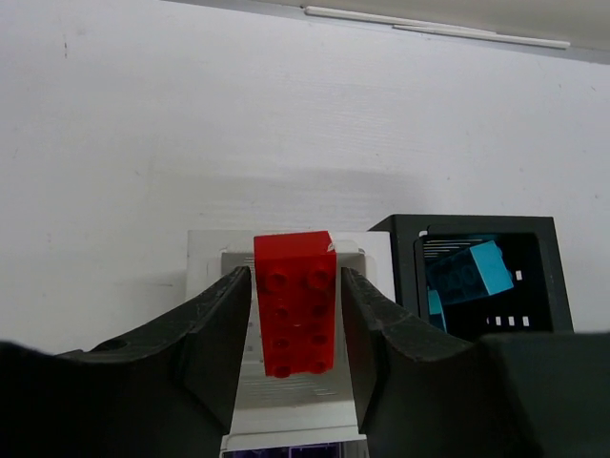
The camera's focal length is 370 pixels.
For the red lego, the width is 3.1 centimetres.
